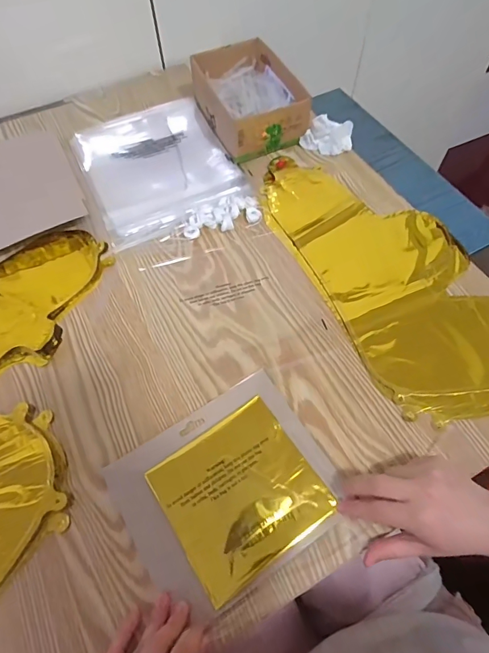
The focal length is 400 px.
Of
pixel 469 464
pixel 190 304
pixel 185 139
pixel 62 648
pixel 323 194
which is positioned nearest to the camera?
pixel 62 648

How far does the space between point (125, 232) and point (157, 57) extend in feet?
1.36

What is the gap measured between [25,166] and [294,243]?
41.6cm

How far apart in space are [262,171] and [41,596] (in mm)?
569

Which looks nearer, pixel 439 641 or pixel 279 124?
pixel 439 641

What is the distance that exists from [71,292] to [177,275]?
13.2 cm

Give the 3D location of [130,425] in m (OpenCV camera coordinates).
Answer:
(-0.120, 0.104, 0.422)

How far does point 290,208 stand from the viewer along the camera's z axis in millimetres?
564

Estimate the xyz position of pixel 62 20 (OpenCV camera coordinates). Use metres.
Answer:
(-0.284, -0.475, 0.628)

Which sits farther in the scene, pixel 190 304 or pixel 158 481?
pixel 190 304

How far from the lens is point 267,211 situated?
22.13 inches

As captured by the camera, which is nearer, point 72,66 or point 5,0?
point 5,0

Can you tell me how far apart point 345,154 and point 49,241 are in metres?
0.45

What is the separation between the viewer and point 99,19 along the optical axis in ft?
2.14

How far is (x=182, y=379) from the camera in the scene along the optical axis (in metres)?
0.45

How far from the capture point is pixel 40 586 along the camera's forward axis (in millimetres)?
352

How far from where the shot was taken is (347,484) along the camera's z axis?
374 mm

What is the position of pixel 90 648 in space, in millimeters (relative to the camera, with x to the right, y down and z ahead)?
(-128, 267, 333)

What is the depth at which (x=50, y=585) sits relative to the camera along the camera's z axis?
1.160 feet

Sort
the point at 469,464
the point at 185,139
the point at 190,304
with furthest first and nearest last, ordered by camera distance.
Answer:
the point at 185,139
the point at 190,304
the point at 469,464

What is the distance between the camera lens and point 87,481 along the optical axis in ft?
1.30

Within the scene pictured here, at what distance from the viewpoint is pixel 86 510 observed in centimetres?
38.3

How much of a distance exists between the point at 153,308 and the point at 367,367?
0.26 meters
